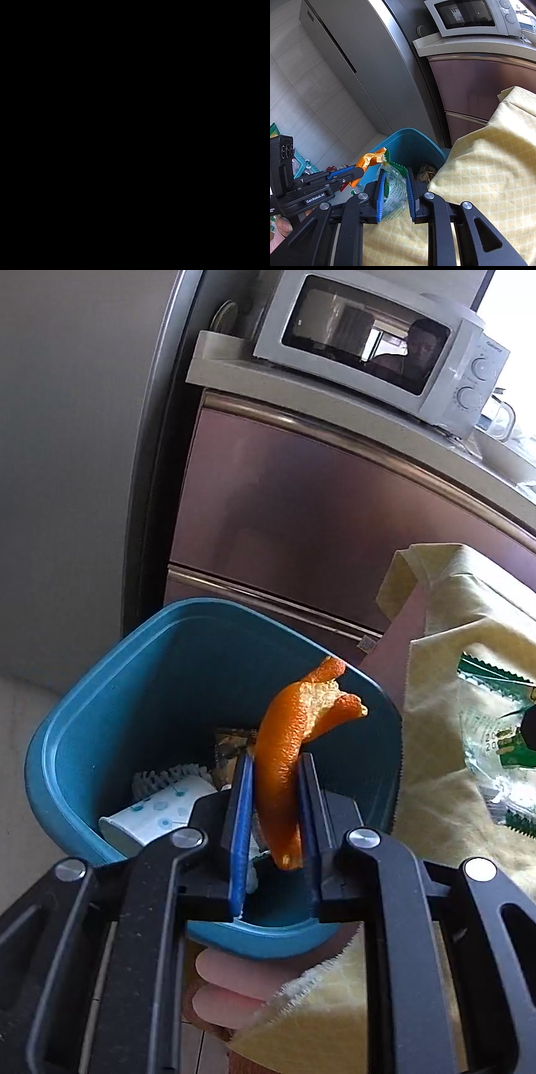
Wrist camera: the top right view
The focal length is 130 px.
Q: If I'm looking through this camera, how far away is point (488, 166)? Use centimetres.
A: 13.1 cm.
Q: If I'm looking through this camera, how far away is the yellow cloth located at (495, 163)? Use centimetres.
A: 12.8 cm.
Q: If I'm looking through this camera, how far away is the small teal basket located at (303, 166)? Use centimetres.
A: 83.8 cm.
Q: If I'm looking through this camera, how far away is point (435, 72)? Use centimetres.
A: 52.9 cm.
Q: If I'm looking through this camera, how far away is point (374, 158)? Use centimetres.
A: 20.3 cm.
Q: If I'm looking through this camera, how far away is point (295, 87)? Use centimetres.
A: 80.7 cm.
